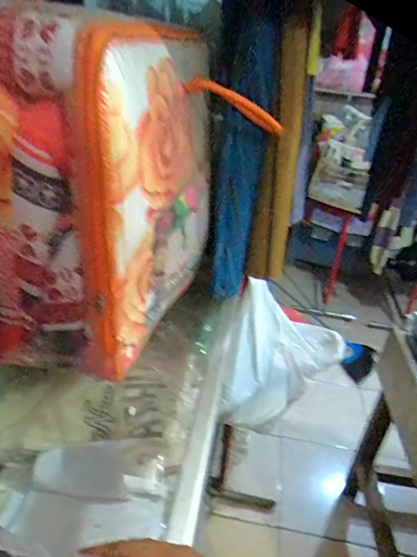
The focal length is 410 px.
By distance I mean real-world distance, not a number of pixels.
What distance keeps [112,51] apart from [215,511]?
1526mm

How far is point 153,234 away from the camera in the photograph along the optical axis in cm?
53.6

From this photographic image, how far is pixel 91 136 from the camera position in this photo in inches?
16.44

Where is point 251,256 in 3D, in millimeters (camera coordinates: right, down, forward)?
(84, -42, 802)

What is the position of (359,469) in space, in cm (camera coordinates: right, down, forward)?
(58.7, 74.5, 161.5)

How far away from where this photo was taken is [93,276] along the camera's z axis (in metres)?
0.49

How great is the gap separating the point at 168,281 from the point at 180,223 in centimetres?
8.9

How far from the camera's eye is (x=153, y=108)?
0.48 metres

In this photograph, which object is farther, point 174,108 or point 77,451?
point 77,451

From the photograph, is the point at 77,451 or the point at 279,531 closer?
the point at 77,451

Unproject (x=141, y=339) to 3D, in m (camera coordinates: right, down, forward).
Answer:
(-0.100, 0.090, 0.612)

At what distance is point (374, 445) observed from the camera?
159.4 cm

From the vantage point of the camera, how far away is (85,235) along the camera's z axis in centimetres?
47.5

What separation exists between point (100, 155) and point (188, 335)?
504 millimetres

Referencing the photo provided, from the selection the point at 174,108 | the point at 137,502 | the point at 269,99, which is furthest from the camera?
the point at 269,99

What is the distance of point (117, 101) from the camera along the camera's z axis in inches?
16.07

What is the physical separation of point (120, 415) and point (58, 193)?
1.336 feet

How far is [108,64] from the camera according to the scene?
1.278 feet

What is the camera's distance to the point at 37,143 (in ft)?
1.43

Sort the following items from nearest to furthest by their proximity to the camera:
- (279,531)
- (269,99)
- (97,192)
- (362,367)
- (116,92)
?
(116,92)
(97,192)
(269,99)
(279,531)
(362,367)

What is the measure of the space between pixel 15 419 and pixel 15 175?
0.42 m

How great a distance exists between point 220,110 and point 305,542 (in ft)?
4.96

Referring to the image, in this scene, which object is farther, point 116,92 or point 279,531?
point 279,531
